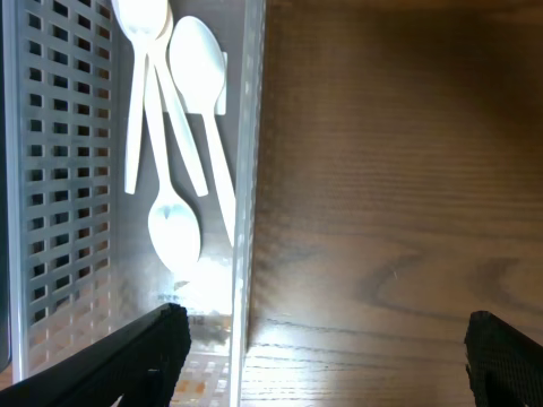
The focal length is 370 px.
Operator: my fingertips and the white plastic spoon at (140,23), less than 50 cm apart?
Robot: Yes.
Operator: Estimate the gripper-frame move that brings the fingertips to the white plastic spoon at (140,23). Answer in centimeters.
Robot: The TCP reaches the white plastic spoon at (140,23) after a tool-frame translation of 12.6 cm to the left, 7.9 cm up and 20.2 cm forward.
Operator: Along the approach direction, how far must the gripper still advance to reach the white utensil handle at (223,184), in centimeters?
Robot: It's 18.1 cm.
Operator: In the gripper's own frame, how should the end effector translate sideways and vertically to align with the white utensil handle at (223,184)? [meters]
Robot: The gripper should go 0.076 m to the left and 0.030 m down.
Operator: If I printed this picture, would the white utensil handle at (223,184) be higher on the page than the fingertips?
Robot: Yes.
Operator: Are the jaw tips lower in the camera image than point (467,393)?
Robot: No.
